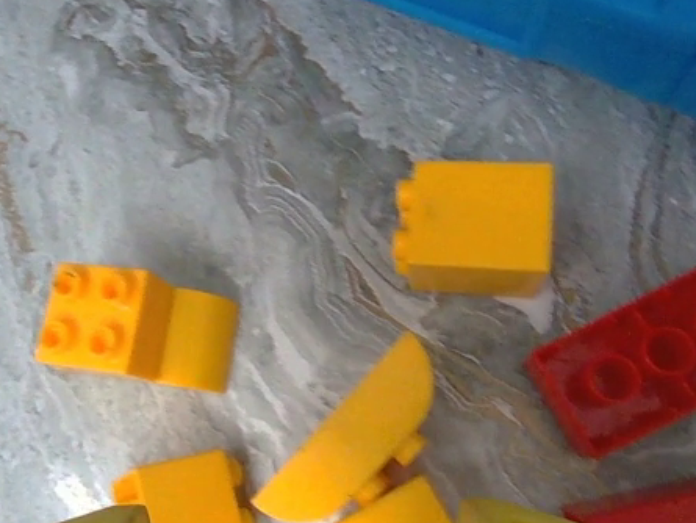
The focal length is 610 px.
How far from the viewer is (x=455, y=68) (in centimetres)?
22.6

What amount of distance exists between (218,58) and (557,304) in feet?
0.514

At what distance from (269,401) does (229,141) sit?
0.099 meters

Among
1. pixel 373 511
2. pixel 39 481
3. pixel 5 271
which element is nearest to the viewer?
pixel 373 511

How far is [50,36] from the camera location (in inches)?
10.22

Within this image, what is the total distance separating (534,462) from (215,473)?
0.315 feet

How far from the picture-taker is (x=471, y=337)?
0.646 ft

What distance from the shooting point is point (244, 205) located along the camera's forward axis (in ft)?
0.729

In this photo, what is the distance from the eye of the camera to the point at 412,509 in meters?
0.155

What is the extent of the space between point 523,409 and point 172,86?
17.6 cm

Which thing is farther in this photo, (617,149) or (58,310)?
(617,149)

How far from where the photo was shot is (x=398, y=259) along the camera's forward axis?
18.0 cm

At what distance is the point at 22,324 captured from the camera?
22.2 centimetres

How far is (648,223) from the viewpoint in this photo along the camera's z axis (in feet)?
0.655

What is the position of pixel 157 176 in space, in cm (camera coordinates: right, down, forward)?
(-7.3, -3.3, 23.1)

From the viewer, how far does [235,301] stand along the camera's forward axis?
0.212m

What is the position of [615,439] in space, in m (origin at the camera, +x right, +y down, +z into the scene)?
(0.070, 0.047, 0.164)

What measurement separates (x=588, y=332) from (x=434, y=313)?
0.047 metres

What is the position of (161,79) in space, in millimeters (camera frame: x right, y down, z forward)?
(-75, -73, 244)

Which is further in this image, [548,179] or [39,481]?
[39,481]

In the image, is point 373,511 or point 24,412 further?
point 24,412

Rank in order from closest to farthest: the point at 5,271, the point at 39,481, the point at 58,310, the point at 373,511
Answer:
the point at 373,511 → the point at 58,310 → the point at 39,481 → the point at 5,271

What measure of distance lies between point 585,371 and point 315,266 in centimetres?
9.1
